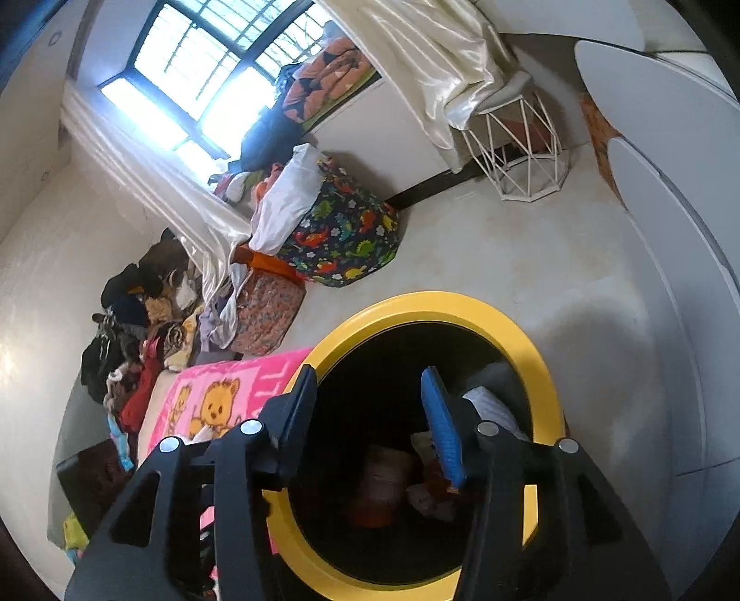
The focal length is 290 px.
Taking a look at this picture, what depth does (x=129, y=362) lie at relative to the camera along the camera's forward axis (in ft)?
4.382

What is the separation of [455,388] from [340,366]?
147 millimetres

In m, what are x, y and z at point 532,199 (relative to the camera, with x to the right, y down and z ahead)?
(0.621, -0.393, 0.895)

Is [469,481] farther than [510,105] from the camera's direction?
No

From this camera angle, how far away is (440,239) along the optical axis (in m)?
1.156

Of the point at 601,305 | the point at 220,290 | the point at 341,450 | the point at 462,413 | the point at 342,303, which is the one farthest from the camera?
the point at 220,290

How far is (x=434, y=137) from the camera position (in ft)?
3.061

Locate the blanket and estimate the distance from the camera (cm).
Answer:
(208,393), 49.9 cm

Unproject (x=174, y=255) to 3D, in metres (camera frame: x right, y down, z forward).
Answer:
(-1.354, -0.334, 1.633)

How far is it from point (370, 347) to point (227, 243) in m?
1.683

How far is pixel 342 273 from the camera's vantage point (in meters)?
1.304

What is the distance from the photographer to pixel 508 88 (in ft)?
1.984

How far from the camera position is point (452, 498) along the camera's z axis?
295 millimetres

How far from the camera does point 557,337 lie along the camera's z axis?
0.607 metres

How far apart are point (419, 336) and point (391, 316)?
3.4 cm

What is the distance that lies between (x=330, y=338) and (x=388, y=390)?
98mm

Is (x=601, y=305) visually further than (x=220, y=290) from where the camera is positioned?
No

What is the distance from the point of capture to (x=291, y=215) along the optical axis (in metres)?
1.042
